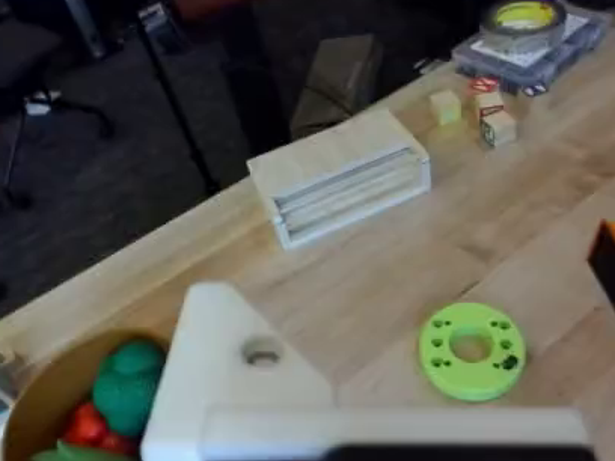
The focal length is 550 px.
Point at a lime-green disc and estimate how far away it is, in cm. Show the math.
Location: (469, 380)
Opposite edges: (419, 352), (525, 352)
Span in pixels = 525 - 419 = 106 px
True span ≈ 8.7 cm
Distance = focal length * true span / span in pixels = 550 * 8.7 / 106 = 45.1 cm
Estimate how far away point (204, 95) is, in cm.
258.0
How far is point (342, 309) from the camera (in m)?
0.54
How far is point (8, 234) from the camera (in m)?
2.13
